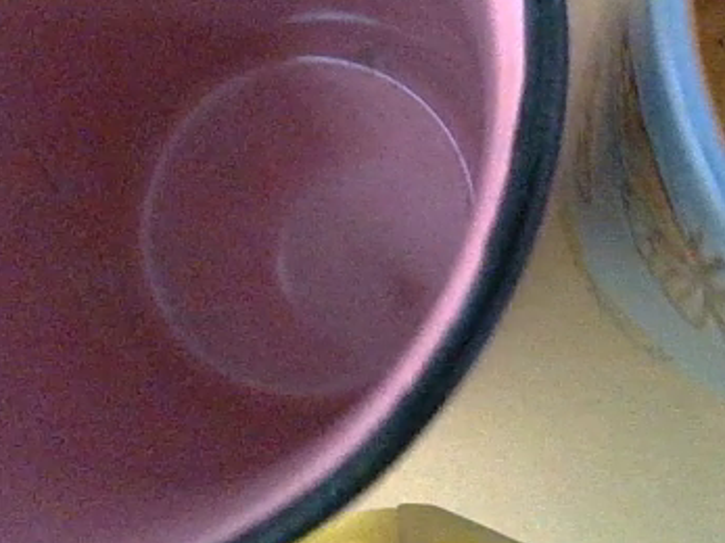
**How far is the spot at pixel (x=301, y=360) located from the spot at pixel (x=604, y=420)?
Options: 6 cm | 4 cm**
6 cm

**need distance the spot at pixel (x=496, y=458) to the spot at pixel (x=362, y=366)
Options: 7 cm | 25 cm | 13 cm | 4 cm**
4 cm

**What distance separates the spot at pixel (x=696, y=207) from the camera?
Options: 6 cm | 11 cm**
6 cm

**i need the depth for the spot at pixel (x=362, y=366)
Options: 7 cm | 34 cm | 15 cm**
15 cm

